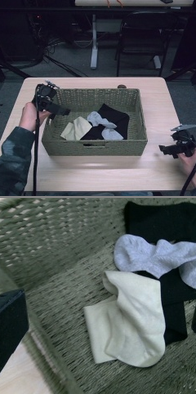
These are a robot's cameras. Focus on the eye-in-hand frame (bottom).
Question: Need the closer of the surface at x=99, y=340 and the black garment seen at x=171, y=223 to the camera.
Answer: Going with the surface at x=99, y=340.

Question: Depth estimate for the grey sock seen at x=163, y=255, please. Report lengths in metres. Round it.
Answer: Depth: 0.26 metres.

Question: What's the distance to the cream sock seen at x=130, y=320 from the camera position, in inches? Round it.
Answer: I'd estimate 9 inches.

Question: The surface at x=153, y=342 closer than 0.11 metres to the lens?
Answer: no

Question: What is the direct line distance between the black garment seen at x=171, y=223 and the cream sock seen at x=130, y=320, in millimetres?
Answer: About 195 millimetres apart.

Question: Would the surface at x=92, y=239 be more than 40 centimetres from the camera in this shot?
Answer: no

